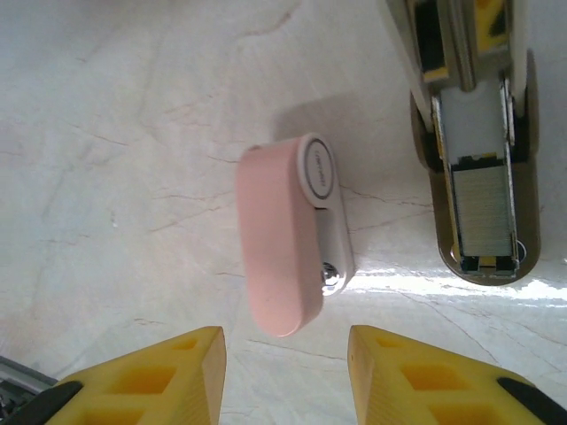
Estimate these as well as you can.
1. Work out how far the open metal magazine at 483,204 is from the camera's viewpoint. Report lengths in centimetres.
9.4 cm.
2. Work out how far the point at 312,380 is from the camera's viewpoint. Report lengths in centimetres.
17.0 cm.
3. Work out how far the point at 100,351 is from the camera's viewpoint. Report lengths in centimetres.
28.2 cm.
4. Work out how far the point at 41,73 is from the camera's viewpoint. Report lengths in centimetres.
21.3 cm.
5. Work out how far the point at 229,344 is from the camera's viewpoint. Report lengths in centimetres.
19.4 cm.
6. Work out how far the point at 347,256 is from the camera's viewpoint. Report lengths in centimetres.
13.4 cm.
